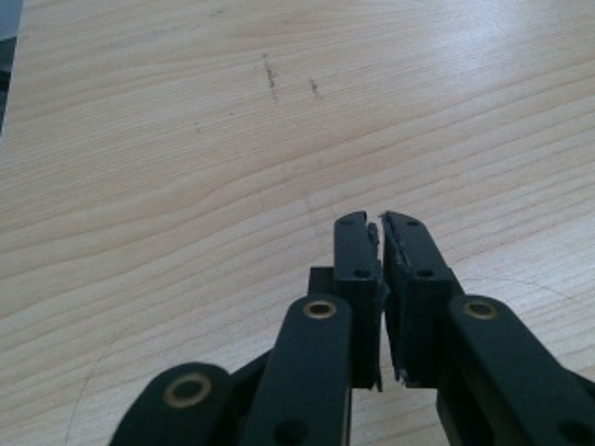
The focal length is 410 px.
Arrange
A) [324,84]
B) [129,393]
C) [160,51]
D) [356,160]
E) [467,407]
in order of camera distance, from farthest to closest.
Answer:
[160,51] → [324,84] → [356,160] → [129,393] → [467,407]

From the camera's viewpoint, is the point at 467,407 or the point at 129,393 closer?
the point at 467,407

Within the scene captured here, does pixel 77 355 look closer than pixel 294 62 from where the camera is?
Yes

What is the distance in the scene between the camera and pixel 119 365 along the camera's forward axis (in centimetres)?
15.5

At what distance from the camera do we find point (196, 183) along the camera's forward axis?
7.63 inches

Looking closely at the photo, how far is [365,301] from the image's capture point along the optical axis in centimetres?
7.7

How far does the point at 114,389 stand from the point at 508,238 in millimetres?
157

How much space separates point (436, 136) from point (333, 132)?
4.8cm

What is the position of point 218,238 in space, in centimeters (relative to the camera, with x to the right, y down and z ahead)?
(-3.3, 0.7, 17.6)

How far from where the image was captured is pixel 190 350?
15.2cm

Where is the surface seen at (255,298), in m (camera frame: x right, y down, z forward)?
(-0.016, 0.029, 0.158)

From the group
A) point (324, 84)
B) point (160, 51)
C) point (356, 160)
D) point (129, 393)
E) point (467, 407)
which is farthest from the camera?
point (160, 51)

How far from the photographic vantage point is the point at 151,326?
16.1cm

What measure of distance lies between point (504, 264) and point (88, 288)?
16.7cm

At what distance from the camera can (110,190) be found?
0.201 m

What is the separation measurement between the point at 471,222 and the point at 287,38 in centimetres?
15.5

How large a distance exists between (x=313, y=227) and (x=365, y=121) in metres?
0.063

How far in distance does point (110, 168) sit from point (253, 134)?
0.241 ft

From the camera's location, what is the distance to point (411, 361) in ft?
0.255

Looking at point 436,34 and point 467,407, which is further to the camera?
point 436,34

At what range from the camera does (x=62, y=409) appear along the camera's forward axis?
150mm

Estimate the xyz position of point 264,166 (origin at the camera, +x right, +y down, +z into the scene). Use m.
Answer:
(-0.015, -0.027, 0.191)

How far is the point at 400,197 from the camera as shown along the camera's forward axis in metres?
0.169
